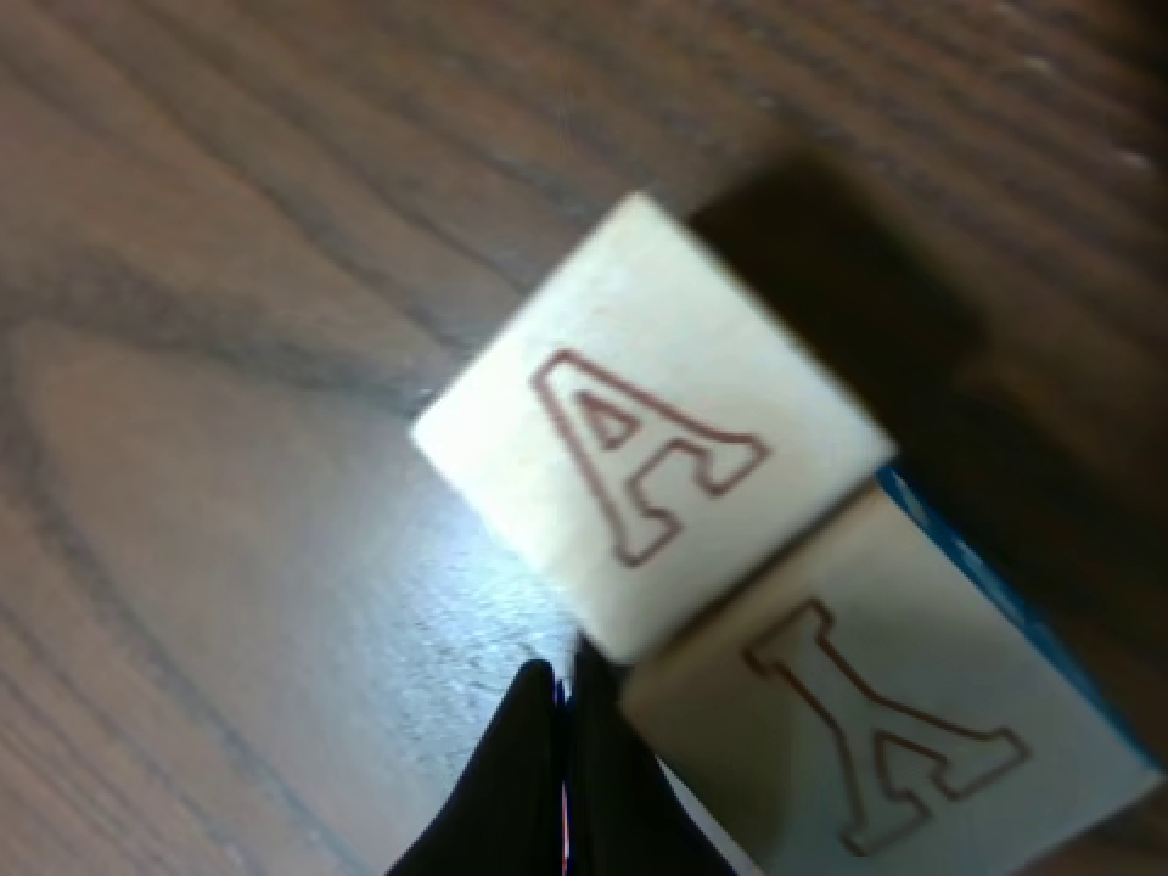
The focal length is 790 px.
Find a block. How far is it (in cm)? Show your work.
Location: (646, 436)
Opposite edges: (528, 304), (761, 560)
Apparent span = sqrt((761 - 528)^2 + (560 - 304)^2) = 346 px
Real span: about 3.0 cm
Distance = focal length * real span / apparent span = 790 * 3.0 / 346 = 6.8 cm
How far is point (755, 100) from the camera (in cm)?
8.7
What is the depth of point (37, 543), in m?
0.131
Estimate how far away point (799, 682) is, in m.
0.068
